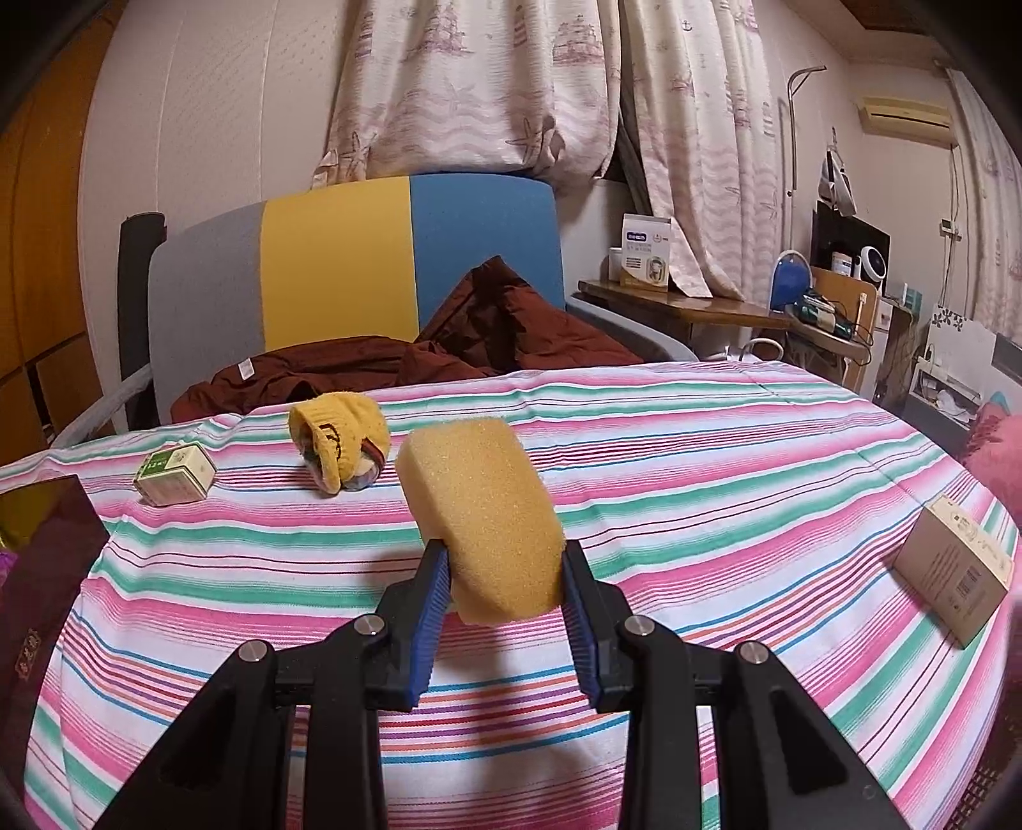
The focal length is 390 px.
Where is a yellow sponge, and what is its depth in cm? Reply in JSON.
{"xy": [486, 518], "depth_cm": 11.2}
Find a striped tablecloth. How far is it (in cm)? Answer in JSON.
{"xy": [703, 460], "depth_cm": 28.4}
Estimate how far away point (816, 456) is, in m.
0.286
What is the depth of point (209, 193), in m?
0.760
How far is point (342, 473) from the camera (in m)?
0.239
